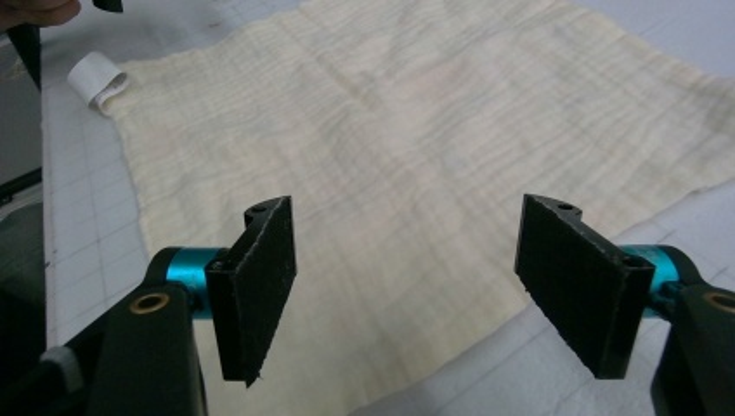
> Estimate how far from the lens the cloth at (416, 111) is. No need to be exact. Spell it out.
twenty-one centimetres
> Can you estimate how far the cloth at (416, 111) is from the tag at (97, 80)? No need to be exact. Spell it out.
twenty-two centimetres
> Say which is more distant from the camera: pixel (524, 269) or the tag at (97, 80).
the tag at (97, 80)
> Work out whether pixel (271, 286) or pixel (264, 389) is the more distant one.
pixel (264, 389)
